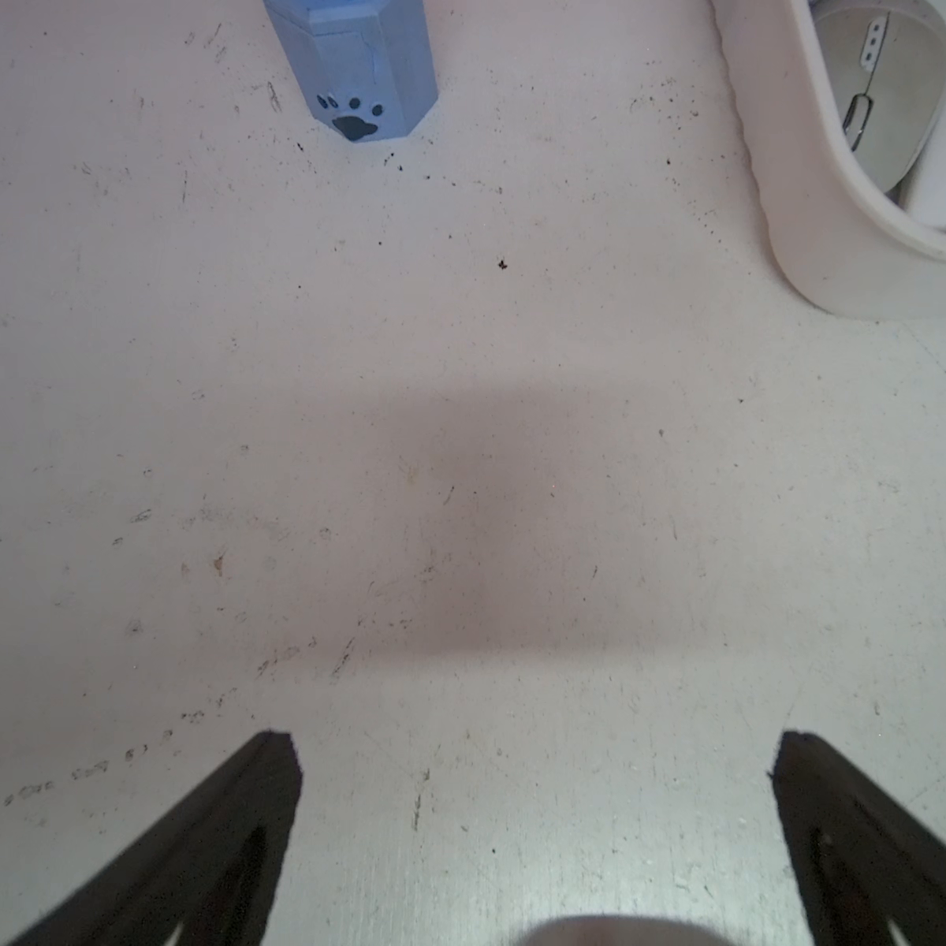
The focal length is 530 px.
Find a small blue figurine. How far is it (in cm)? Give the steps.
Location: (353, 44)
Opposite edges: (293, 70), (433, 70)
Span in pixels = 433 − 293 = 140 px
Real span ≈ 5.7 cm
Depth = focal length × real span ÷ span in pixels = 530 × 5.7 ÷ 140 = 21.6 cm
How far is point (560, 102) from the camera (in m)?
0.248
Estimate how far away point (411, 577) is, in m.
0.199
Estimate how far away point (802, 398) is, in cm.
21.8
